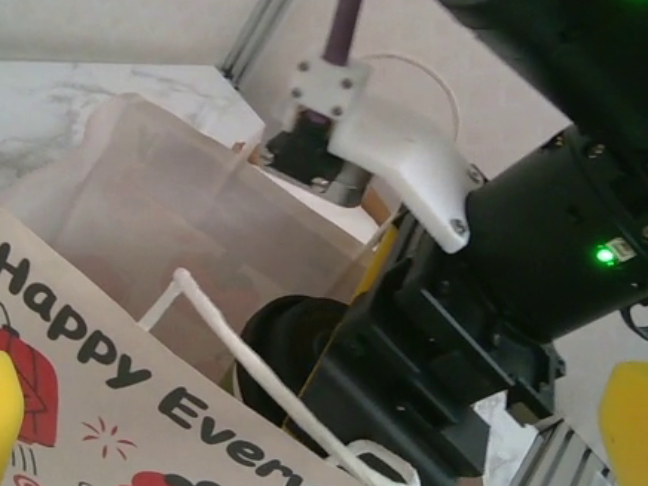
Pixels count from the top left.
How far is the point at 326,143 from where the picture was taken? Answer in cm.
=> The depth is 18.4 cm.
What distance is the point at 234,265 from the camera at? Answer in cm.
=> The point at 234,265 sits about 31.1 cm away.
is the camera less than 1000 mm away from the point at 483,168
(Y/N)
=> Y
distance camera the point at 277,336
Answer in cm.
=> It's roughly 24.7 cm from the lens.
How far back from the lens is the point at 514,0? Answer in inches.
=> The point at 514,0 sits about 4.2 in away.
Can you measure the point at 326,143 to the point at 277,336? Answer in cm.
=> ~9.7 cm
